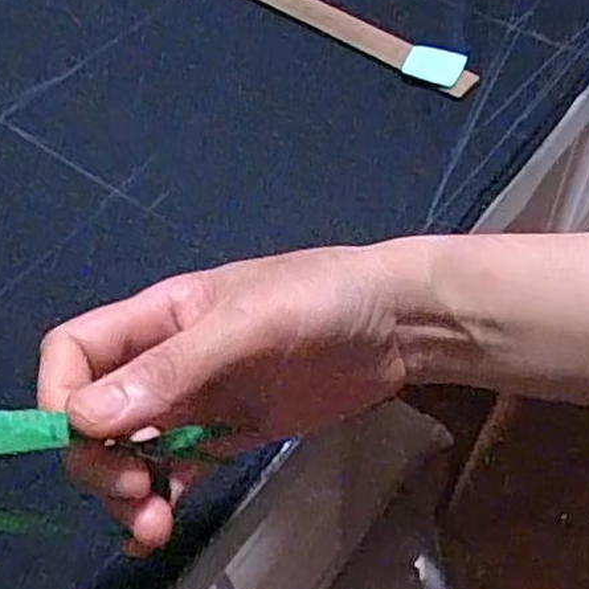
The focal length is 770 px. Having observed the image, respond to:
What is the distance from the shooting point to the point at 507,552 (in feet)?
2.11

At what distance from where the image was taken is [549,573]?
0.64m

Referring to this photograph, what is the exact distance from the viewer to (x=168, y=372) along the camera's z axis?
0.809 ft

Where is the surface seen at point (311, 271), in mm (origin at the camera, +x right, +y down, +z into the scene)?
(6, -8, 275)

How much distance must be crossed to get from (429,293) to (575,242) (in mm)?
77

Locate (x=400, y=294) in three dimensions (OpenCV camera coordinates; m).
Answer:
(0.039, 0.000, 0.284)

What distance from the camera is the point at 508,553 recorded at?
2.111 ft

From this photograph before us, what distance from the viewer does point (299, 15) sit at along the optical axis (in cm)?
57.6

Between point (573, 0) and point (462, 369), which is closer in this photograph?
point (462, 369)

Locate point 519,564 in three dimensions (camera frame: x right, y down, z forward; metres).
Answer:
(0.185, 0.221, 0.645)

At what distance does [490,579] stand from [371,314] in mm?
470

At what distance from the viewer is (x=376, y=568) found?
74.4 cm

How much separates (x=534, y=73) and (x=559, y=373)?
1.060ft

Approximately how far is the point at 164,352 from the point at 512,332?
0.450 feet

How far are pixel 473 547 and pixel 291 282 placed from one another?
460 millimetres

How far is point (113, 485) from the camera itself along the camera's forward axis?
251 millimetres

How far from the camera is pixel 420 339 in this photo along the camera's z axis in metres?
0.30

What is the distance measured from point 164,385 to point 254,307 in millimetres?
38

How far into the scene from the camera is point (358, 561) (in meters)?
0.74
